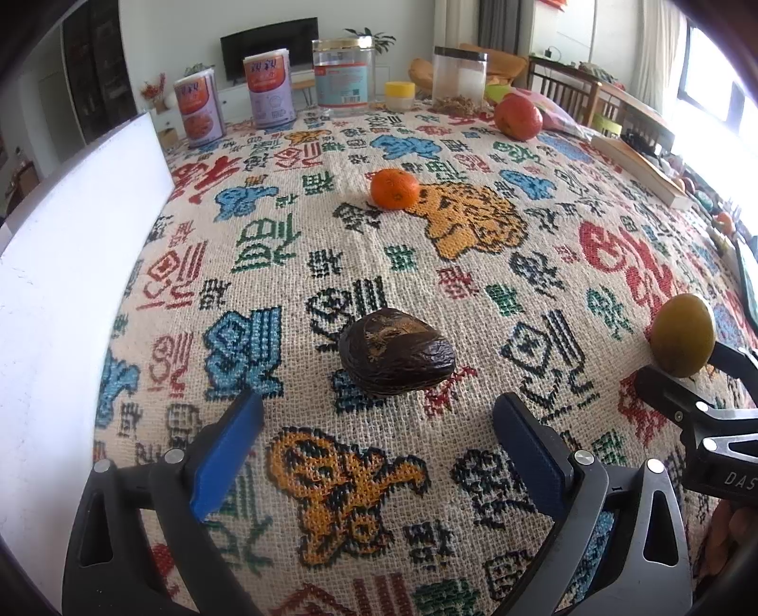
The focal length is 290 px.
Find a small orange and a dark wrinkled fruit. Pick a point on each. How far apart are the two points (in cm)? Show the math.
Small orange: pixel (396, 189), depth: about 17.9 cm
Dark wrinkled fruit: pixel (391, 354), depth: about 9.7 cm
Difference across the image: about 9.5 cm
Depth difference = 17.9 - 9.7 = 8.2 cm
Distance = sqrt(difference across the image^2 + depth difference^2) = sqrt(9.5^2 + 8.2^2) = 12.5 cm
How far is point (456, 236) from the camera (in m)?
0.175
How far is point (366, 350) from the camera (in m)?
0.099
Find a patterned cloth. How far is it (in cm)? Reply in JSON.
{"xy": [543, 259], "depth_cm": 16.6}
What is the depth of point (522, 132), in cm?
29.0
